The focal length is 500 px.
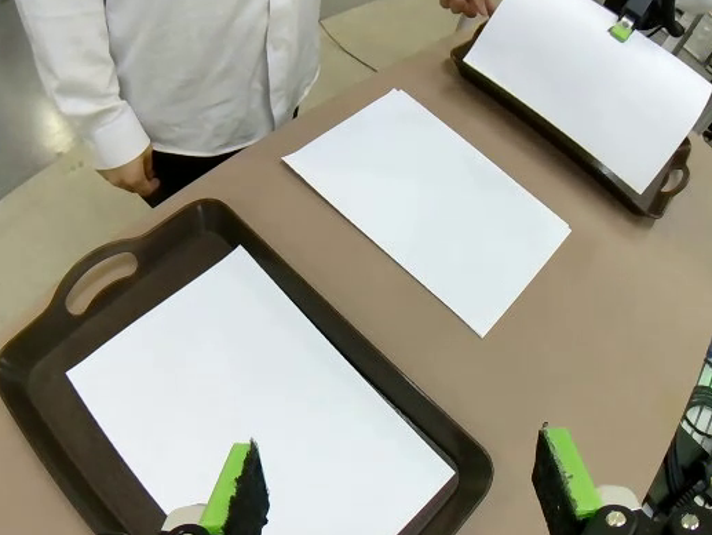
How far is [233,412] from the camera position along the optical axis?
40.9 centimetres

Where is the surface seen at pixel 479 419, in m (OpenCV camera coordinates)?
(0.118, 0.145, 0.451)

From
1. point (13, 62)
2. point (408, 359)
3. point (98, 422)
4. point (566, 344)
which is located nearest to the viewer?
point (98, 422)

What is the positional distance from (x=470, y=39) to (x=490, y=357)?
512 mm

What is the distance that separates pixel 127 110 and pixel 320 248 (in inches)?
12.15

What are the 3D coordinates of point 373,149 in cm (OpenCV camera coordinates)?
(2.1, -14.3, 59.2)

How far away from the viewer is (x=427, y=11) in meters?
2.381

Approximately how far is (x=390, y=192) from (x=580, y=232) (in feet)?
0.833

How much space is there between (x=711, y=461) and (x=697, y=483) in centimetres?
4.6

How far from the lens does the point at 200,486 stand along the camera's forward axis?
371 millimetres

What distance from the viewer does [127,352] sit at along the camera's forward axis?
0.414 meters

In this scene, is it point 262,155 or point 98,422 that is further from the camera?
point 262,155

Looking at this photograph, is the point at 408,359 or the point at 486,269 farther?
the point at 486,269

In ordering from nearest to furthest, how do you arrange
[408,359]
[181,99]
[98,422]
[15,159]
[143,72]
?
[98,422]
[408,359]
[143,72]
[181,99]
[15,159]

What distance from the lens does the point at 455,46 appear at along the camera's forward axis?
0.727 m

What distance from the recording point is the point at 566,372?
1.620 feet

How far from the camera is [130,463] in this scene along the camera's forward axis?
0.367 metres

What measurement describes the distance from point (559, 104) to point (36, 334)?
2.163 ft

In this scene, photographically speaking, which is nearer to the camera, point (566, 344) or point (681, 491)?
point (566, 344)

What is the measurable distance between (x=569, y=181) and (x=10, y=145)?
183.7 centimetres

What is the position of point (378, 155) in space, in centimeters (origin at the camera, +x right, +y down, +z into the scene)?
(2.6, -13.5, 58.8)

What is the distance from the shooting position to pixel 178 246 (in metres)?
0.477

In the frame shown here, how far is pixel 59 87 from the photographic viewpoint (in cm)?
47.8
